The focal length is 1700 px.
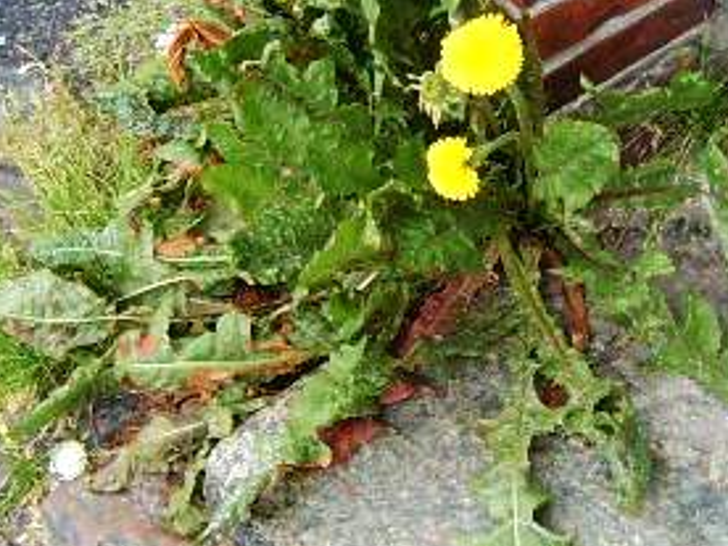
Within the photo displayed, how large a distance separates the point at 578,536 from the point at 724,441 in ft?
0.68

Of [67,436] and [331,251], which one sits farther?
[67,436]

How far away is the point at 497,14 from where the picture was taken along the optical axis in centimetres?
183

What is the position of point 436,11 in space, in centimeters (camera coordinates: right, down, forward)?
(9, -31, 201)

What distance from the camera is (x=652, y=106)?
6.76ft

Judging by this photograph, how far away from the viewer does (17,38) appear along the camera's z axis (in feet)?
9.03

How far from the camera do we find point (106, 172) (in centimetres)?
249

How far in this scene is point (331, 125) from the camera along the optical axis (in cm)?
193

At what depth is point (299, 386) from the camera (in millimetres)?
2124

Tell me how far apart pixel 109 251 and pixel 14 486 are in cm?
33

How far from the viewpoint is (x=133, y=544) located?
2.20 m

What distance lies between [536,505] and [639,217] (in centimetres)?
44

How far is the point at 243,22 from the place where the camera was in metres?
2.35

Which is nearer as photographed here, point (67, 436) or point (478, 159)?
point (478, 159)

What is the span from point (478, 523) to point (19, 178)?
966 millimetres

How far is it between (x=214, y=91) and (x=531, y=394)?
0.65 metres

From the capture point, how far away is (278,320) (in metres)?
2.21

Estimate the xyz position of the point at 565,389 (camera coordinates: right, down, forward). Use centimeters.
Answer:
(24, 14, 205)

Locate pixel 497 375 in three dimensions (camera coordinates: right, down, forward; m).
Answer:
(0.17, 0.13, 2.12)

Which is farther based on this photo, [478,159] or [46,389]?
[46,389]

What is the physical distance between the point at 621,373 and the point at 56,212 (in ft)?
2.79
